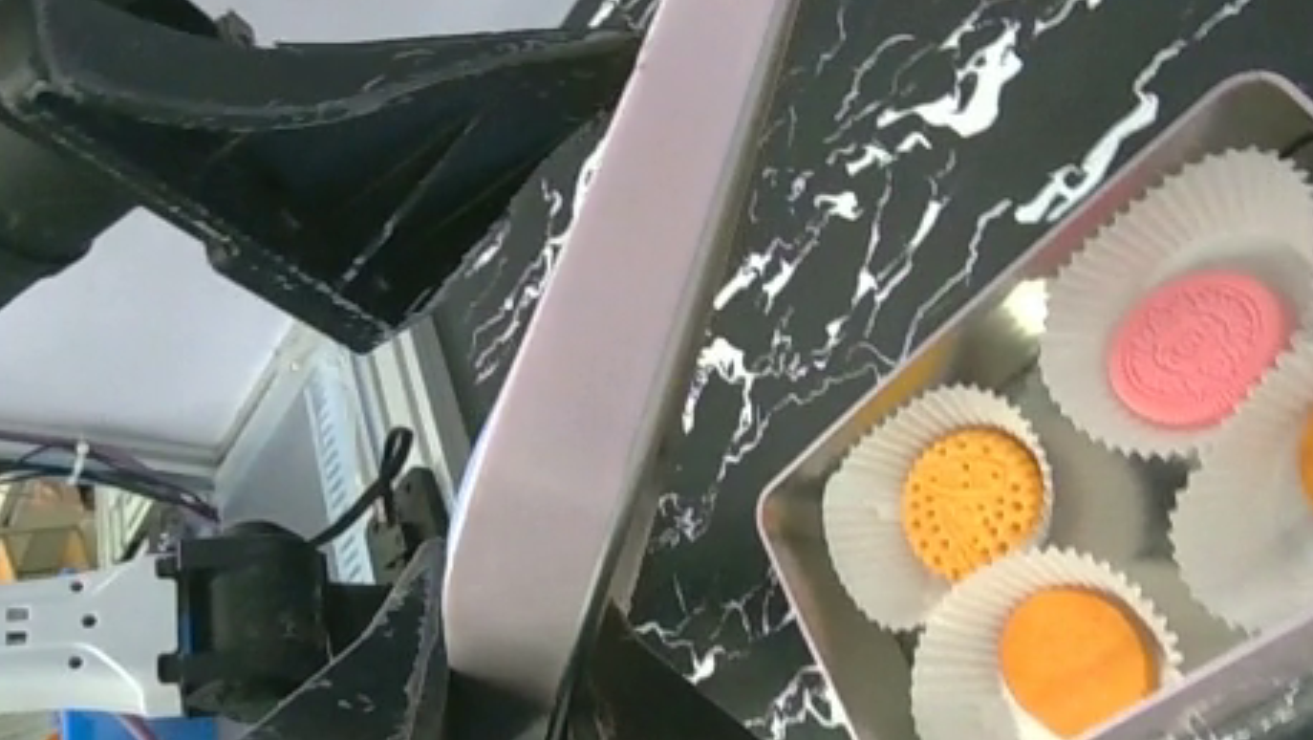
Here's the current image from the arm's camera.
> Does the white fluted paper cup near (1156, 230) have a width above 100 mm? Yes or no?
no
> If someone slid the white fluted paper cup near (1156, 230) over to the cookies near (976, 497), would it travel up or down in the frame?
down
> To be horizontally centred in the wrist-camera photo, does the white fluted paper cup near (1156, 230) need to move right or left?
left
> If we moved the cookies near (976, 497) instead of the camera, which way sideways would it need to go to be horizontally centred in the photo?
left
